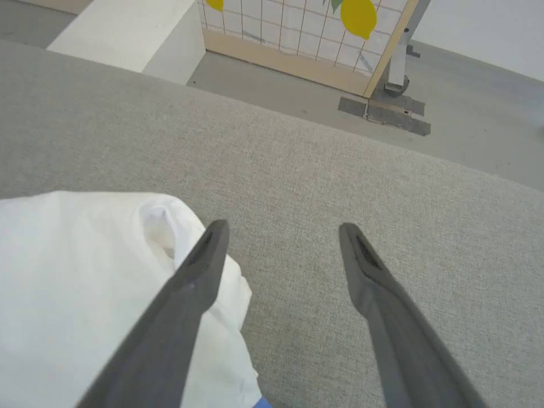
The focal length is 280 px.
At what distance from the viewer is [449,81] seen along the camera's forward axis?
32.05 inches

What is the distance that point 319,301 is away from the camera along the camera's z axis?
0.19 m

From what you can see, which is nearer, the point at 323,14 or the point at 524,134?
the point at 323,14

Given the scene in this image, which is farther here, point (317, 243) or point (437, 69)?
point (437, 69)

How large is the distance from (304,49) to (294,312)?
2.223 feet

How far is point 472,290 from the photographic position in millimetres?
207

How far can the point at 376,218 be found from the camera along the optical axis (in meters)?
0.23

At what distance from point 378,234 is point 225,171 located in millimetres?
131

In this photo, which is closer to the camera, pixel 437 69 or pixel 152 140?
pixel 152 140

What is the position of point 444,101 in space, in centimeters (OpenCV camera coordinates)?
(49.4, -29.2, 78.5)

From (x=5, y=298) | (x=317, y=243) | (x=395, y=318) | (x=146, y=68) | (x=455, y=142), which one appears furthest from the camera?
(x=455, y=142)

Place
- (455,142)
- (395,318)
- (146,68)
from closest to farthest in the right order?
(395,318), (146,68), (455,142)

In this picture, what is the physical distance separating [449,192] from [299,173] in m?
0.14

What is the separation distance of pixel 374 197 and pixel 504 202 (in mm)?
130

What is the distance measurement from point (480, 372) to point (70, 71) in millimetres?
418

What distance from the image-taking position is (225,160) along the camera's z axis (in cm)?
23.3

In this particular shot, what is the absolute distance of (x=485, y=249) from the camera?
0.22 metres

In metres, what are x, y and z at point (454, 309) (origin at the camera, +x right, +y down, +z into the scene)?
(0.133, 0.076, 0.199)

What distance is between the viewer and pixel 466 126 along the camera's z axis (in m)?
0.76

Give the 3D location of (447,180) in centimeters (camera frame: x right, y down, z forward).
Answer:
(16.2, -2.2, 25.5)

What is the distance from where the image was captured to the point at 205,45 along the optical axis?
2.496 ft

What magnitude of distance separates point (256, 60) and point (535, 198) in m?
0.69

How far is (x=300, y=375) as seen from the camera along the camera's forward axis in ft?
0.56
